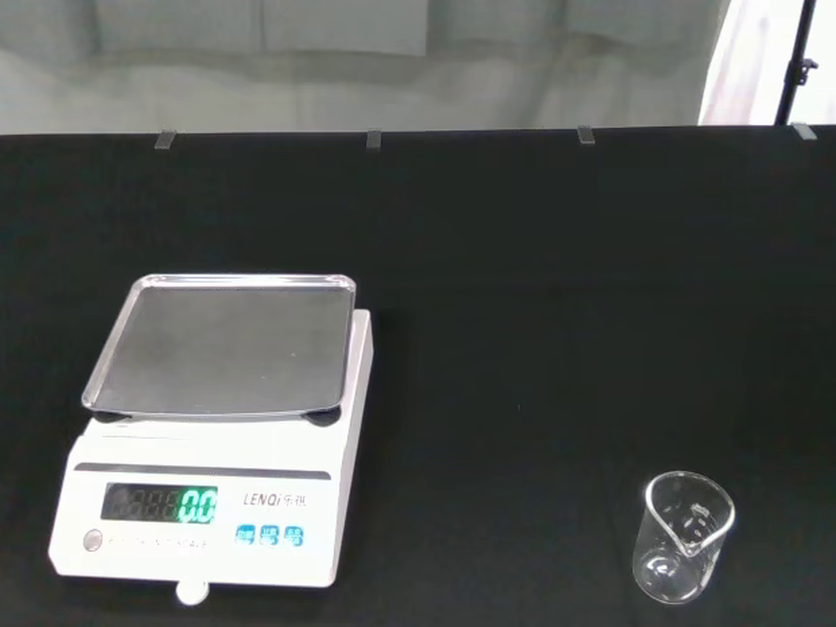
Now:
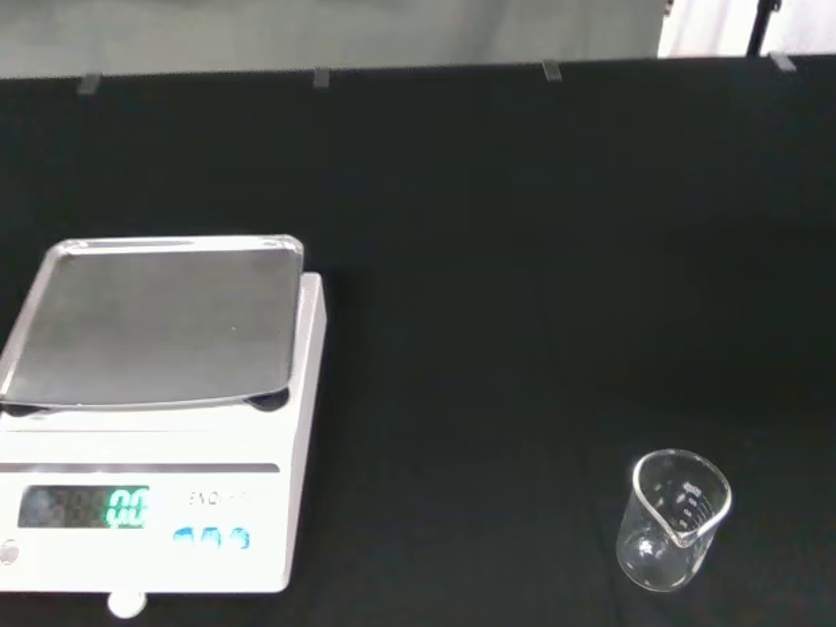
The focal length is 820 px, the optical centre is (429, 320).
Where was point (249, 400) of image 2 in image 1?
[306, 415]
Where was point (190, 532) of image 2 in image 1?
[251, 529]
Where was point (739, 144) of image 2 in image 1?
[760, 206]
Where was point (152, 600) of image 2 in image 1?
[214, 590]
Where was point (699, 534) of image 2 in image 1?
[704, 545]
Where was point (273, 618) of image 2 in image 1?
[321, 609]
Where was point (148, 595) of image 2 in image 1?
[211, 585]
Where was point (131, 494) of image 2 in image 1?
[200, 494]
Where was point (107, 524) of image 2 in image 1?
[178, 519]
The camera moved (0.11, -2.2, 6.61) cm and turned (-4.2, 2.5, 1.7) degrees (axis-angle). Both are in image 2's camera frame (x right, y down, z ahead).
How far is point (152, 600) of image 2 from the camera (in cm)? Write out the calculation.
In image 1: (214, 590)
Lens distortion: small
Without the rotation = (214, 590) rotated by (4.2, -2.5, -1.7) degrees = (188, 534)
Shift in y = 534 − 600 = -66 px
Pixels from centre = 534 − 320 = 214 px
Depth = (focal length × move down − pixels from centre × move ahead) ÷ shift = (820 × (-2.2) − 214 × 6.61) ÷ (-66) = (-1804 − 1414.54) ÷ (-66) = -3218.54 ÷ (-66) = 48.8 cm
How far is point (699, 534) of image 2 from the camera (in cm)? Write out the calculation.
In image 1: (704, 545)
Lens distortion: small
Without the rotation = (704, 545) rotated by (4.2, -2.5, -1.7) degrees = (666, 472)
Shift in y = 472 − 534 = -62 px
Pixels from centre = 472 − 320 = 152 px
Depth = (focal length × move down − pixels from centre × move ahead) ÷ shift = (820 × (-2.2) − 152 × 6.61) ÷ (-62) = (-1804 − 1004.72) ÷ (-62) = -2808.72 ÷ (-62) = 45.3 cm
